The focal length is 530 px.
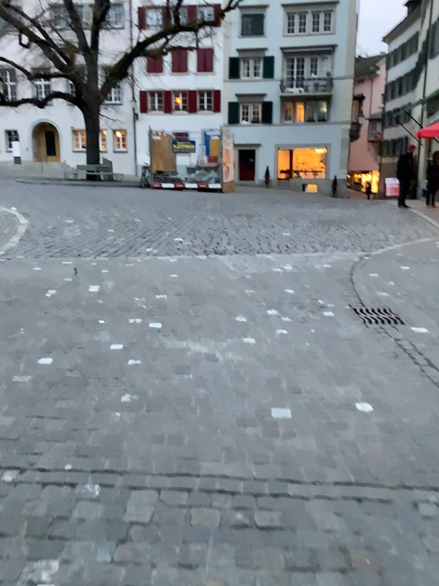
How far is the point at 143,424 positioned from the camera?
267cm

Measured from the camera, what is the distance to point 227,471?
2.29 m

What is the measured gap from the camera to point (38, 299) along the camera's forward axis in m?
4.69

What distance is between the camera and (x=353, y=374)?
135 inches

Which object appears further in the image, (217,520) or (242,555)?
(217,520)

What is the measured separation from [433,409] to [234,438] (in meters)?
1.19

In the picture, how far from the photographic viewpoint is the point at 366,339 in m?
4.10

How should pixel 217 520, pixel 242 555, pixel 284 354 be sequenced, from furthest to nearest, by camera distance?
pixel 284 354 > pixel 217 520 > pixel 242 555

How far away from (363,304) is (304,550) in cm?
334

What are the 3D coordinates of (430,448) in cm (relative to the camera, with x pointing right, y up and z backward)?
(101, -74, -253)

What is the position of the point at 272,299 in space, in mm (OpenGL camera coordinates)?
(498, -66, -4996)

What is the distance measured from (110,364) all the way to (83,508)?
145cm

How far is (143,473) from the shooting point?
225cm

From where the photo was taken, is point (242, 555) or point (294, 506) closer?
point (242, 555)

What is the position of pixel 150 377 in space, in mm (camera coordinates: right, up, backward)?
(-422, -513, -3245)

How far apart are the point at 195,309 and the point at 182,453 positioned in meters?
2.31

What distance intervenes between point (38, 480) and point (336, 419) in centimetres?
149

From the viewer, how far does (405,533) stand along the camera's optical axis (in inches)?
76.0

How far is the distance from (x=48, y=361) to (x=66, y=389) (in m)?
0.46

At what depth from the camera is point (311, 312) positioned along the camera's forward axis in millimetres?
4707

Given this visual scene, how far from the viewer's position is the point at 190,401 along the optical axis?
294 cm

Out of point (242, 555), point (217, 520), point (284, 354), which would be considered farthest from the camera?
point (284, 354)
